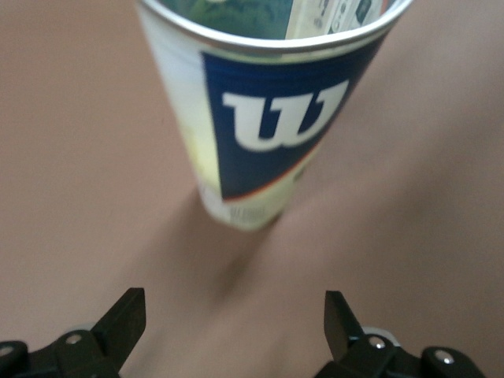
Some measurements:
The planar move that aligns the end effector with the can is 1.1 cm right and 9.7 cm up.
